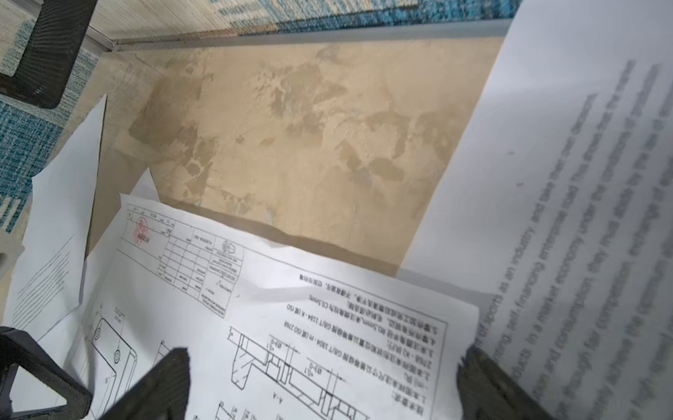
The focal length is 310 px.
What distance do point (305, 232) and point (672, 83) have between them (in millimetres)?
148

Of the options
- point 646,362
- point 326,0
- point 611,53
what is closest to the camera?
point 646,362

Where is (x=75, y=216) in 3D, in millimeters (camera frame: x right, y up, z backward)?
(-304, -6, -355)

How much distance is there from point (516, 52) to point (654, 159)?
61 mm

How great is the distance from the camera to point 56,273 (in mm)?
334

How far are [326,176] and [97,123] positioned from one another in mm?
414

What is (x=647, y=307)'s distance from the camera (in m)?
0.093

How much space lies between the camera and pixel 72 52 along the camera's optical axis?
0.795ft

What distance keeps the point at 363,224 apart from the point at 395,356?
5.3 cm

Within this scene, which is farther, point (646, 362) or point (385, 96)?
point (385, 96)

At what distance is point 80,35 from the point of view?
0.796 ft

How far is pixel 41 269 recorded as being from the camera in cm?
36.8

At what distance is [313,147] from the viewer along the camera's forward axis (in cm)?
18.0

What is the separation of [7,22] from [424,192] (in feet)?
2.388

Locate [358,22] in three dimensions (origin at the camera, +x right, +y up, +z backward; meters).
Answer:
(0.015, 0.123, -0.214)

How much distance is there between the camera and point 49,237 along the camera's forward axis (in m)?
0.386

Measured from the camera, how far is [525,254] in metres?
0.112

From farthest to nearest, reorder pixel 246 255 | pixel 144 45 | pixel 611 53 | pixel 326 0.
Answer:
pixel 144 45, pixel 326 0, pixel 246 255, pixel 611 53

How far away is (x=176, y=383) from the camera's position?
0.088 metres

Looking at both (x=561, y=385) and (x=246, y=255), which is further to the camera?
(x=246, y=255)

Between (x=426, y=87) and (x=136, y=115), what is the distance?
1.100 feet

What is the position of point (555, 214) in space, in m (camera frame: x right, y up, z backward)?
(0.074, -0.001, -0.110)
